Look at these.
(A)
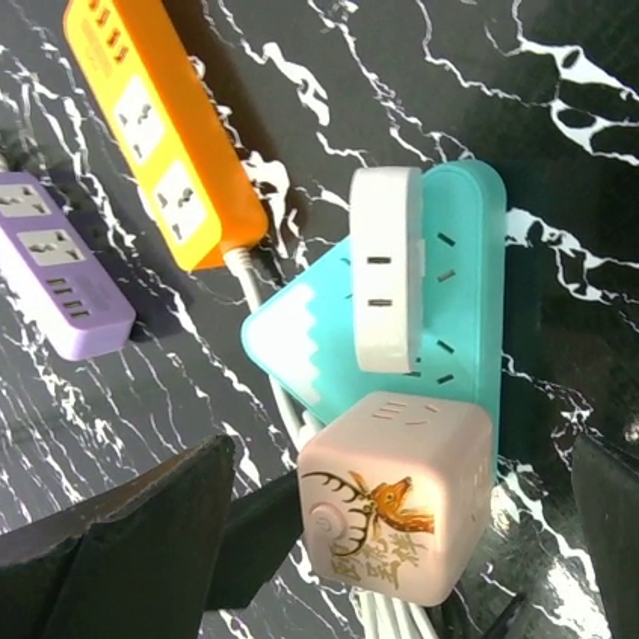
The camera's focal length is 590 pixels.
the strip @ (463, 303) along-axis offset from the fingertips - 77 millimetres
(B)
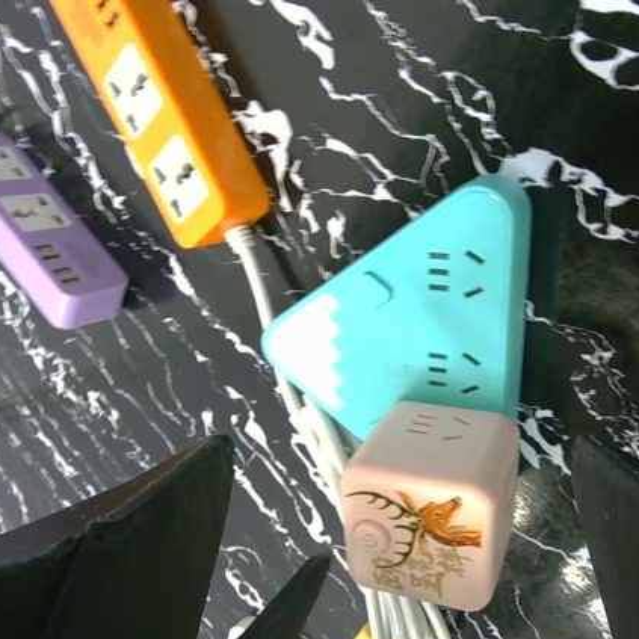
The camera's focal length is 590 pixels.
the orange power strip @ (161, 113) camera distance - 292 millimetres
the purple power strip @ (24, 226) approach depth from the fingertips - 243 millimetres
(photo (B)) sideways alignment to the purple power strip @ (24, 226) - 252 millimetres left
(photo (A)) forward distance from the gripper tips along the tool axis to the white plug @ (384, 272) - 52 millimetres
